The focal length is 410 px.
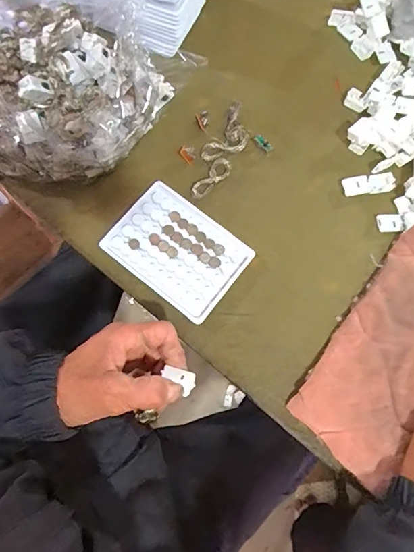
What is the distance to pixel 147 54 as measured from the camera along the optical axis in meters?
0.428

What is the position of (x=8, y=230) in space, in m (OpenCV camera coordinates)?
(-0.456, -0.105, 0.932)

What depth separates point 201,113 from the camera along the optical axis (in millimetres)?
465

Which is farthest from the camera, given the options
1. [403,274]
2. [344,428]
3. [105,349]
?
[403,274]

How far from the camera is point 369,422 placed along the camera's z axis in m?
0.382

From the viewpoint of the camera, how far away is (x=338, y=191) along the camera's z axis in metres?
0.456

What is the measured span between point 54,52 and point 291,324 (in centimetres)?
32.9

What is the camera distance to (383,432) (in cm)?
38.2

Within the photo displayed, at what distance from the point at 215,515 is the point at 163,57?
542mm

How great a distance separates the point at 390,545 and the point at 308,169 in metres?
0.353

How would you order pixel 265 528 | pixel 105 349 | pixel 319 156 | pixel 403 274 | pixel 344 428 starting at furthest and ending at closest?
1. pixel 265 528
2. pixel 319 156
3. pixel 403 274
4. pixel 344 428
5. pixel 105 349

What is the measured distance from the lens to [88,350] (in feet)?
1.047

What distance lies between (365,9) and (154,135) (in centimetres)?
31.0

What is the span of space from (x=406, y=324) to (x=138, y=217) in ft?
0.942

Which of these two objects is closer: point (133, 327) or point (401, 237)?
point (133, 327)

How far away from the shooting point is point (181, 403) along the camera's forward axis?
1.084 metres

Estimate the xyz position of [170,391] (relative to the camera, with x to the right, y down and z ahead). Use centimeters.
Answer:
(-2.8, 8.8, 31.9)

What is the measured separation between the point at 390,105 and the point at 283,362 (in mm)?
317

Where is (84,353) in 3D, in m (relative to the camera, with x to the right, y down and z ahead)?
(-0.095, 0.060, 0.318)

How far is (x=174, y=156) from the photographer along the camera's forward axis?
442 mm

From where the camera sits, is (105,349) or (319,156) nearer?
(105,349)

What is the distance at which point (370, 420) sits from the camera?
38.3 cm

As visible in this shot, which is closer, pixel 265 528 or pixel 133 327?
pixel 133 327
